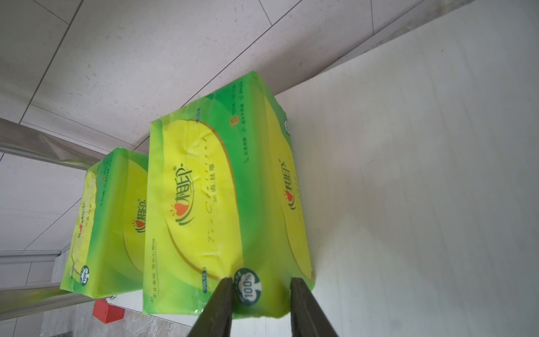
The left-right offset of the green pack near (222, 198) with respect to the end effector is 2.2 centimeters to the left.
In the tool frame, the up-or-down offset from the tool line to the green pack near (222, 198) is 3.1 centimeters up.
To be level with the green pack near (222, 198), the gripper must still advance 2.6 centimeters.
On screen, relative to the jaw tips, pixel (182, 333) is lower.
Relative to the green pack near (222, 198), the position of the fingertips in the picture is lower.
